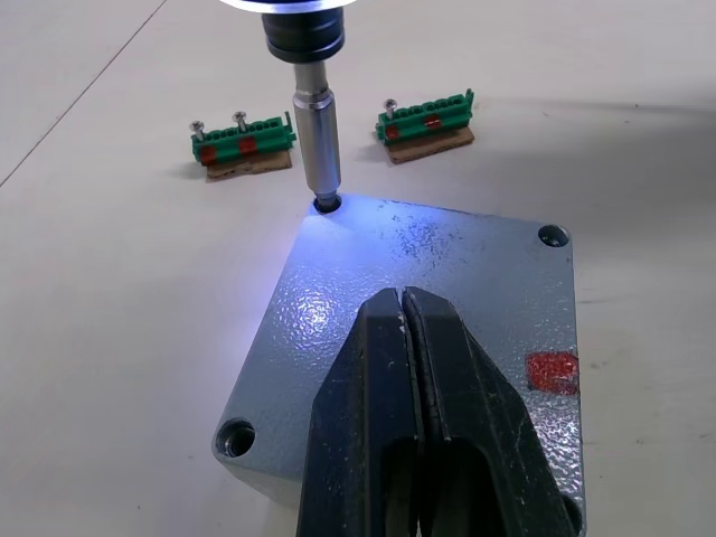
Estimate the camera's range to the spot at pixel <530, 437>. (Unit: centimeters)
6.1 centimeters

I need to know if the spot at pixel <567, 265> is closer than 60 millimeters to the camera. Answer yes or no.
no

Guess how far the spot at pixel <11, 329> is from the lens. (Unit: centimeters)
16.1 centimeters

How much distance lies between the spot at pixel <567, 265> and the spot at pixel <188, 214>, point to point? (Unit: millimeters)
154 millimeters

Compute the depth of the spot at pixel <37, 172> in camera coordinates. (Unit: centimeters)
21.3 centimeters

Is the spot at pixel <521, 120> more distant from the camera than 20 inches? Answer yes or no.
no

